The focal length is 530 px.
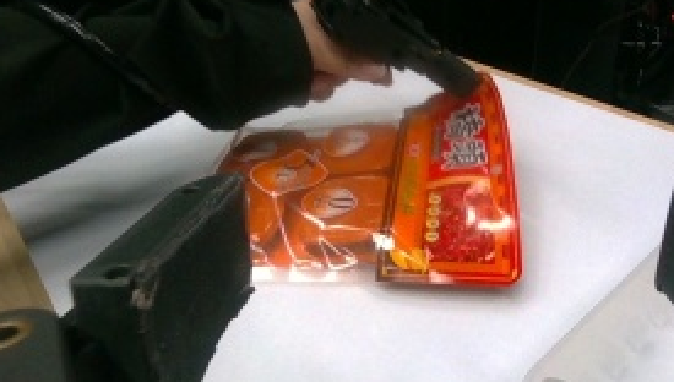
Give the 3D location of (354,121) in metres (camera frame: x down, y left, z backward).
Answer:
(-0.072, -0.019, -0.547)

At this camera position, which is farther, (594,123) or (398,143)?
(594,123)

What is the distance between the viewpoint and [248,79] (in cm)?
38.1

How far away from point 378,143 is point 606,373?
0.241 meters

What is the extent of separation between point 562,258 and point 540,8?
4.920ft

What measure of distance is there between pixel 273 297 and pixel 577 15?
1557 mm

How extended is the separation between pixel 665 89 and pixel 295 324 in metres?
2.105

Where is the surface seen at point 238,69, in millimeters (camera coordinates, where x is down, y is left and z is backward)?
(-84, 66, -377)

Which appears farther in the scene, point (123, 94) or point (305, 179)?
point (305, 179)

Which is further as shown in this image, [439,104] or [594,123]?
[594,123]

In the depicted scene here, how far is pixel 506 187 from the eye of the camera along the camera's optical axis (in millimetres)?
345

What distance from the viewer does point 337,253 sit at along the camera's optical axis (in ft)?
1.155

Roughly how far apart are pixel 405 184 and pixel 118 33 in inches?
8.48

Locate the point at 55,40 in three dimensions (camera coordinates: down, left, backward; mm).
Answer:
(-93, 172, -347)

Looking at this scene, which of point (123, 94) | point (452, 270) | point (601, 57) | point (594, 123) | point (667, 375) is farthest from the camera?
point (601, 57)

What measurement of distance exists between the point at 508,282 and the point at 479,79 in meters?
0.174

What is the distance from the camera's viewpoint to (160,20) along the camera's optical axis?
366 mm

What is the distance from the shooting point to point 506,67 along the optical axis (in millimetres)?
1761

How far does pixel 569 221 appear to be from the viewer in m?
0.376

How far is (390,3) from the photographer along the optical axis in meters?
0.387

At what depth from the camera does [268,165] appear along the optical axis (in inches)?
17.06

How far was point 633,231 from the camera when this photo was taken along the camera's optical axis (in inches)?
14.13

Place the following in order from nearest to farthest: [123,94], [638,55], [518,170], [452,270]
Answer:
[452,270] < [123,94] < [518,170] < [638,55]
